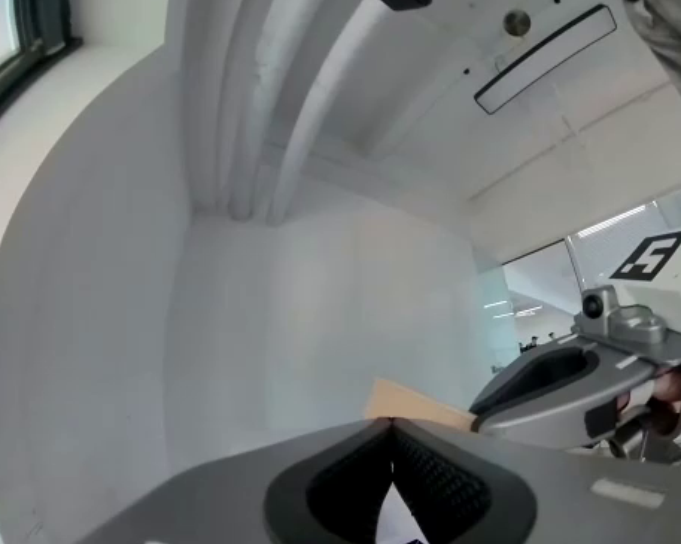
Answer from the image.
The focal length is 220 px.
dist the surface at [218, 280] to the surface at [233, 365]? (Unit: m) Round it. Leave out the unit.
Answer: 0.4
What's the front-to-back distance from the surface at [297, 257] to the surface at [538, 157], relative to the camera? (Unit: m) Round it. Leave out the unit.
Answer: 0.6
What's the camera depth reading for the surface at [233, 365]? (Unit: m) Round it. Leave out the unit.
Answer: 1.0
Estimate how far the surface at [276, 398] lies from the surface at [538, 157] in the physical scene. (Unit: m) Round it. Leave out the unit.
Answer: 3.5
distance from camera to the surface at [276, 398]? (Unit: m) Round it. Leave out the unit.
Answer: 1.0
How far does the surface at [532, 203] lie from the point of view of this shot? (Unit: m) Round it. Leave out the unit.
Answer: 2.0
Measure how far the surface at [406, 103] and the surface at [297, 257] are from each other. (Unit: m) Round it. Leave out the unit.
Answer: 1.6
Tell me the distance from the camera to the surface at [406, 103]. (Unit: m) Round it. Leave out the unit.
Answer: 1.7
